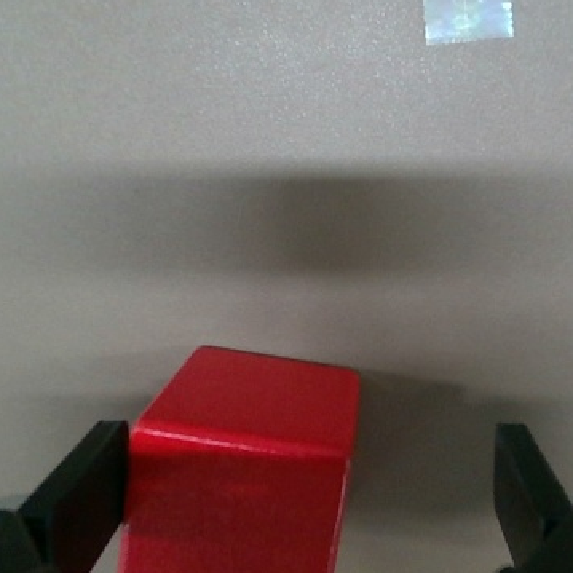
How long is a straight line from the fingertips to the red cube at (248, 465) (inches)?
Distance is 1.2 in.
